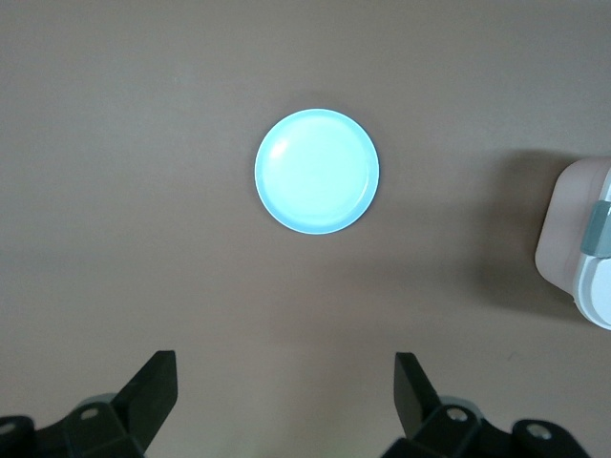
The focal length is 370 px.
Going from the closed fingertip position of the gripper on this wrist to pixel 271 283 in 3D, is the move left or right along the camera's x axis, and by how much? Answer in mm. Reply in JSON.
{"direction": "left", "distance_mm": 50}

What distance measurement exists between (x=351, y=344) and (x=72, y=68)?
616 mm

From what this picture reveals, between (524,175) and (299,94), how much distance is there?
367mm

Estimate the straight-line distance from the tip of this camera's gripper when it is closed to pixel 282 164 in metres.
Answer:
0.44

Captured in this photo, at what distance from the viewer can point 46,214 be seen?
0.59 m

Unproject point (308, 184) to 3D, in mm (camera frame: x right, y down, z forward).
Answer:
(0, -75, 572)

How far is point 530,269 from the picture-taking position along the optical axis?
0.59m

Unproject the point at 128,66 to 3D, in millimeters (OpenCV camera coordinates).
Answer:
(-270, -250, 550)

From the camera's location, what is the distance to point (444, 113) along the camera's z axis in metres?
0.55

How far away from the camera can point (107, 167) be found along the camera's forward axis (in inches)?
22.75

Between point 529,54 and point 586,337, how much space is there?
1.520 ft

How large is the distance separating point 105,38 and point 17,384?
602mm

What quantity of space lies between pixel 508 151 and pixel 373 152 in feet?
0.69

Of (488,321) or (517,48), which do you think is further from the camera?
(488,321)

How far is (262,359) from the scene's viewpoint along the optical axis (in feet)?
2.07

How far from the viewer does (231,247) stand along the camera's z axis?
59.7 cm

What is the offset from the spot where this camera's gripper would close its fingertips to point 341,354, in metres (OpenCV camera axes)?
(0.066, 0.143, 0.462)

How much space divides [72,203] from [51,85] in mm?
181

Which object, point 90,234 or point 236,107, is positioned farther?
point 90,234

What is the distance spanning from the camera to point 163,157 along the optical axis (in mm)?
573

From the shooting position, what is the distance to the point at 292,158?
566 mm

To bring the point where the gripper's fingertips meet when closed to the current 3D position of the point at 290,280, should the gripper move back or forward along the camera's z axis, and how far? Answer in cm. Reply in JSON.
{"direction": "forward", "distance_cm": 44.0}

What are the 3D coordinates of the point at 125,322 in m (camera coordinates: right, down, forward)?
(-0.310, 0.151, 0.623)

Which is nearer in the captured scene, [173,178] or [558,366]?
[173,178]

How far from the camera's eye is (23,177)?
0.58 m
